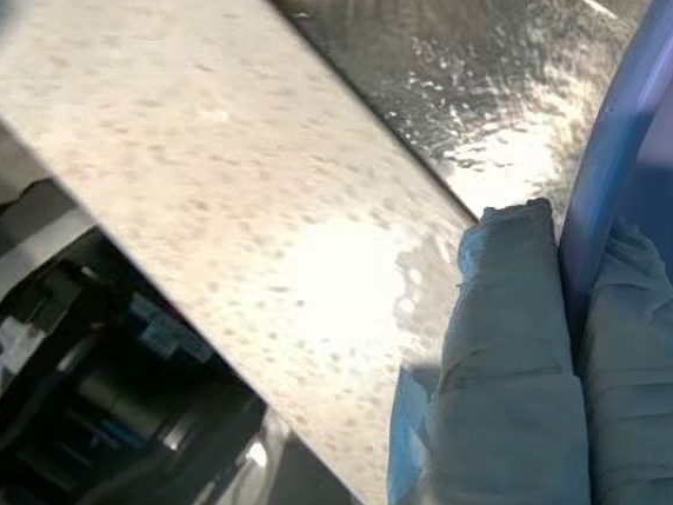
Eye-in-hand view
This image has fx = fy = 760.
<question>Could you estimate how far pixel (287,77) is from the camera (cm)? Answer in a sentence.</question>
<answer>It's about 29.6cm away.</answer>
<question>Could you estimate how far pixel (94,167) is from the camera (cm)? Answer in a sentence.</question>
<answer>It's about 30.4cm away.</answer>
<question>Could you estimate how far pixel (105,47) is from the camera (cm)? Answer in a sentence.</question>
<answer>It's about 30.4cm away.</answer>
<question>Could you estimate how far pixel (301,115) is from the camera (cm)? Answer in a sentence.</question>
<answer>It's about 29.6cm away.</answer>
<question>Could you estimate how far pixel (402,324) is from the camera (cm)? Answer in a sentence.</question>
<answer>It's about 28.6cm away.</answer>
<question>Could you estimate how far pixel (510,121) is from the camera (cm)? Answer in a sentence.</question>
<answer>It's about 51.1cm away.</answer>
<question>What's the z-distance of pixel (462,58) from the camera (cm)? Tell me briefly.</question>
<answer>52.1cm or so.</answer>
